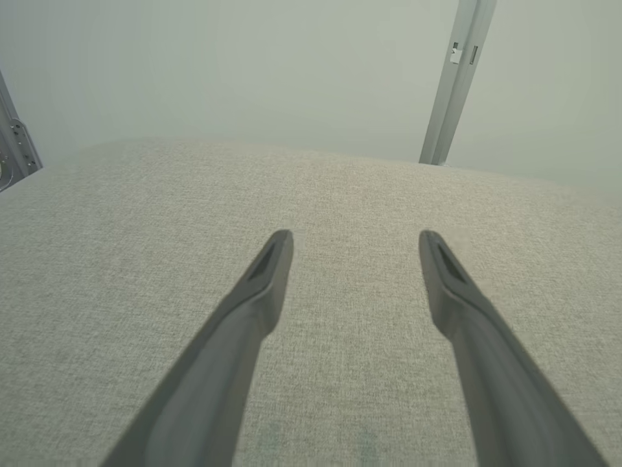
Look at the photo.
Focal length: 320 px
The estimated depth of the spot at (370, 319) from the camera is 0.211 m.
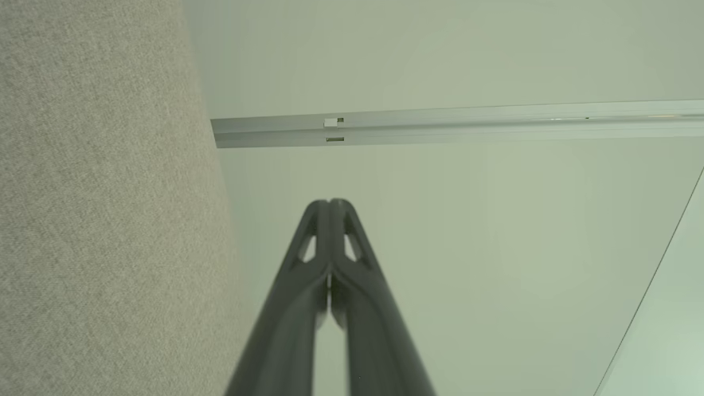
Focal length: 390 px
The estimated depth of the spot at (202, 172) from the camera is 0.367 m.
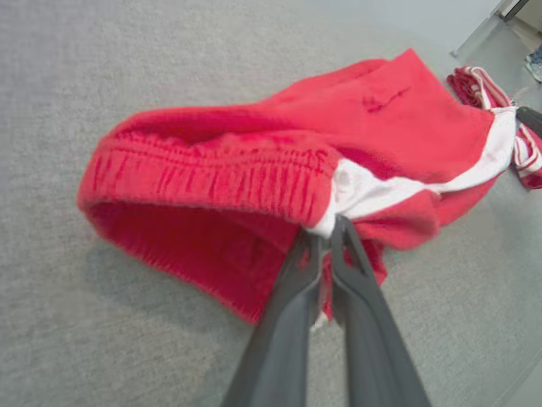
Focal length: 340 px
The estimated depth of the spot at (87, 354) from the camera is 0.129 m.
